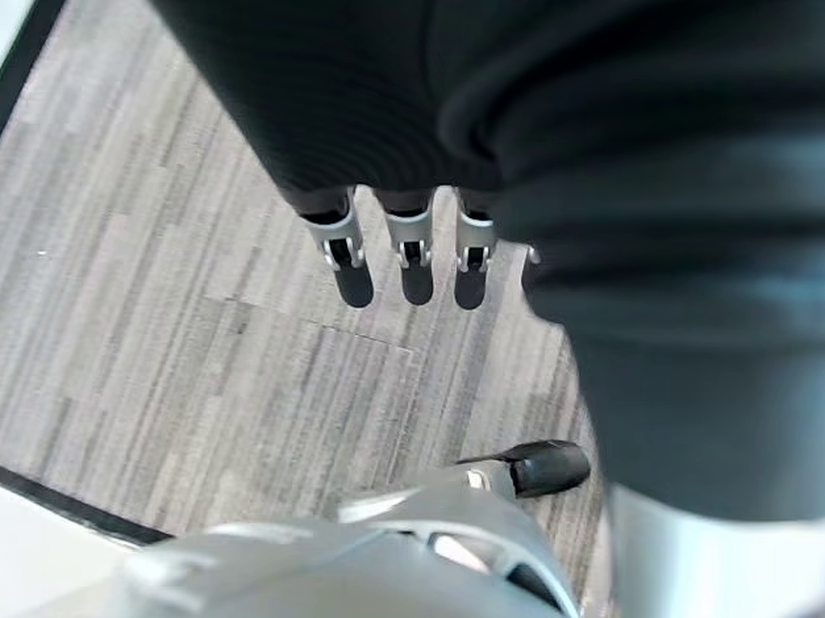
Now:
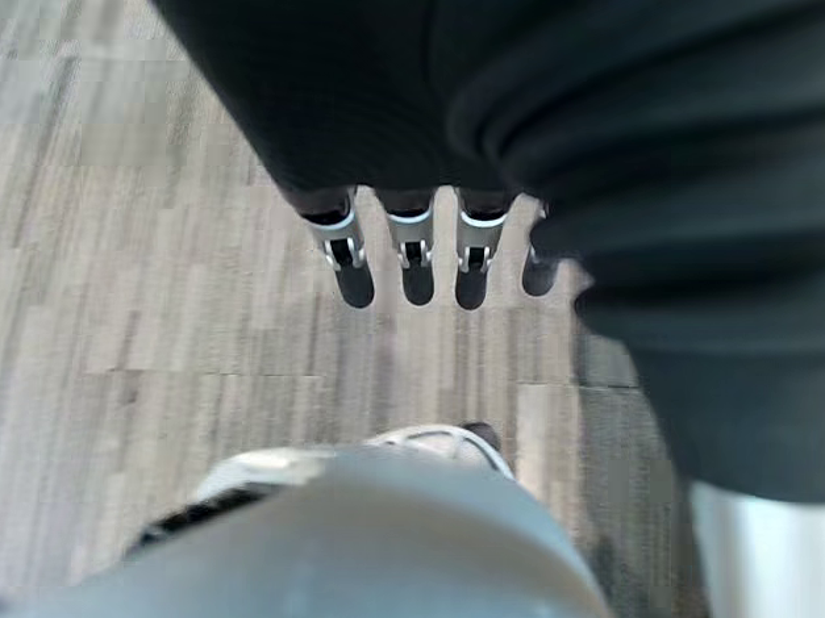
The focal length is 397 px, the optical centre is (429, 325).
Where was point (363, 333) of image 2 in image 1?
[461, 315]
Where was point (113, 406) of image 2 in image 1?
[223, 333]
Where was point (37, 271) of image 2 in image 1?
[179, 193]
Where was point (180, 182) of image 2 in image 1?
hidden
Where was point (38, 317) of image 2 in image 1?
[173, 236]
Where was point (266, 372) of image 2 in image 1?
[362, 333]
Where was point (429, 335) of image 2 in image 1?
[533, 334]
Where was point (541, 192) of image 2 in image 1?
on the gripper
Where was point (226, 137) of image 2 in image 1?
hidden
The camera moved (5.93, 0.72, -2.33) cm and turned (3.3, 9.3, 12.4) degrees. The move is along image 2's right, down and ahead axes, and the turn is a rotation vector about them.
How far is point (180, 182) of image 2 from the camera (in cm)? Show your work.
In image 1: hidden, so can't triangulate
Depth by eye ~ 65.1 cm
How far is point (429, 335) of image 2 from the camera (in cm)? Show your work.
In image 1: (533, 334)
Lens distortion: small
With the camera's turn undone = (533, 334) rotated by (-3.3, -9.3, -12.4) degrees = (469, 341)
Shift in x = 469 - 429 = 40 px
Pixels from centre = 469 - 429 = 40 px
Depth = (focal length * move right - pixels from centre * move ahead) / shift = (397 * 5.93 - 40 * (-2.33)) / 40 = (2354.21 - (-93.2)) / 40 = 2447.41 / 40 = 61.2 cm
